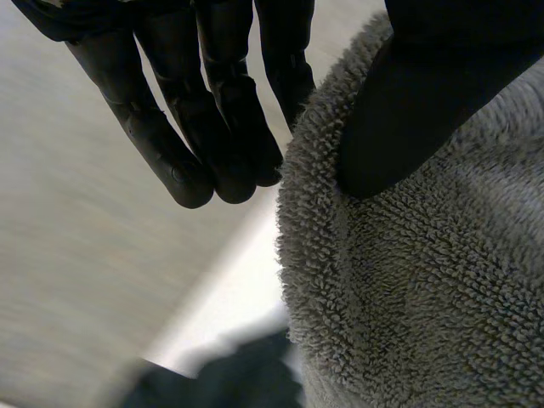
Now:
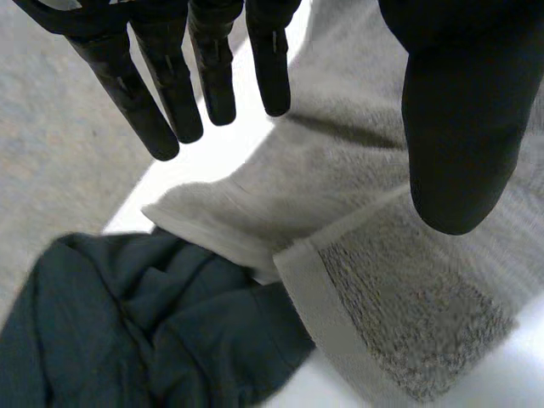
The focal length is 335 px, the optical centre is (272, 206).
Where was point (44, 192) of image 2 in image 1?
[140, 281]
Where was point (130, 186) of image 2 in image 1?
[216, 274]
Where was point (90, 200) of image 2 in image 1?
[179, 288]
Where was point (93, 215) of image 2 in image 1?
[181, 302]
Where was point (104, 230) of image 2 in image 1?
[190, 318]
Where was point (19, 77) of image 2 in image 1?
[130, 182]
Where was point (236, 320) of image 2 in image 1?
out of view
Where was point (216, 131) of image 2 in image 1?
hidden
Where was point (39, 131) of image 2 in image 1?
[141, 227]
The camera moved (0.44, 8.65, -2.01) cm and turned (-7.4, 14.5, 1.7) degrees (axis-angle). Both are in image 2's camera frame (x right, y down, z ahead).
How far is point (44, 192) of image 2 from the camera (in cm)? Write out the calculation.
In image 1: (140, 281)
Lens distortion: small
Without the rotation = (140, 281) rotated by (7.4, -14.5, -1.7) degrees = (35, 250)
Disparity in y = 250 - 192 = 58 px
Pixels from centre = 250 - 206 = 44 px
Depth = (focal length × move down - pixels from centre × move ahead) / disparity = (335 × 8.65 - 44 × (-2.01)) / 58 = (2897.75 - (-88.44)) / 58 = 2986.19 / 58 = 51.5 cm
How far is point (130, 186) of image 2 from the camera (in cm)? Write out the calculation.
In image 1: (216, 274)
Lens distortion: small
Without the rotation = (216, 274) rotated by (7.4, -14.5, -1.7) degrees = (126, 236)
Disparity in y = 236 - 186 = 50 px
Pixels from centre = 236 - 206 = 30 px
Depth = (focal length × move down - pixels from centre × move ahead) / disparity = (335 × 8.65 - 30 × (-2.01)) / 50 = (2897.75 - (-60.3)) / 50 = 2958.05 / 50 = 59.2 cm
